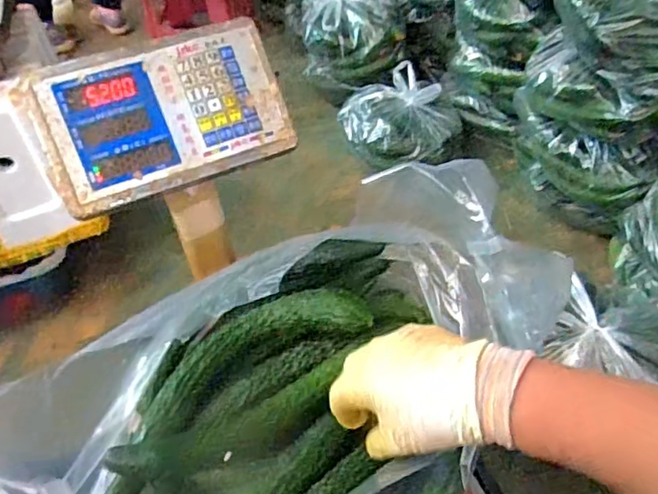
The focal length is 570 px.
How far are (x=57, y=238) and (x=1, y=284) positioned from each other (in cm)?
14.0

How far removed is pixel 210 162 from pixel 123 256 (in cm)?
71.7

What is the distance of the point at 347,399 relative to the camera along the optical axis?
15.37 inches

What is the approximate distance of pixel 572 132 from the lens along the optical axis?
105.2 centimetres

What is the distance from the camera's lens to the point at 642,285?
97.6cm

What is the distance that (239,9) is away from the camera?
1.922 meters

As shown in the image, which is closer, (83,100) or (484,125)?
(83,100)

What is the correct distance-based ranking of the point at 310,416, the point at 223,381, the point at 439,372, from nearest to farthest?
the point at 439,372, the point at 310,416, the point at 223,381

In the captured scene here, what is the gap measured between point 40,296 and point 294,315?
0.831 m

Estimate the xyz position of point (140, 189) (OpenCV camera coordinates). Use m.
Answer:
(-0.188, -0.057, 0.574)

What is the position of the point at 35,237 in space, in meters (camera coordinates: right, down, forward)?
(-0.556, -0.019, 1.095)

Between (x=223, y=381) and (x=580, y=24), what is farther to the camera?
(x=580, y=24)

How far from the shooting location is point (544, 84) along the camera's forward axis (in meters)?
1.045

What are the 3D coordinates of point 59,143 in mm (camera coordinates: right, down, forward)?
(-258, -99, 555)

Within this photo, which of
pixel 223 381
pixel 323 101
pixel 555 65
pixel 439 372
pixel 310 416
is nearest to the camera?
pixel 439 372

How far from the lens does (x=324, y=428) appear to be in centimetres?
45.7

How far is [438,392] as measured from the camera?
0.341 m

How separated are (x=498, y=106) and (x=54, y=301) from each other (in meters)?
1.075

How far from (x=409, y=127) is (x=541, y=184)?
1.059 feet

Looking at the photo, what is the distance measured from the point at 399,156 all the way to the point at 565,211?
0.386 meters

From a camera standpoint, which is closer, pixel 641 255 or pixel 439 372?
pixel 439 372

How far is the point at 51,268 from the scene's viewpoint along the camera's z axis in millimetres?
1145

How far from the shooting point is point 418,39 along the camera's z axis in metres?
1.631
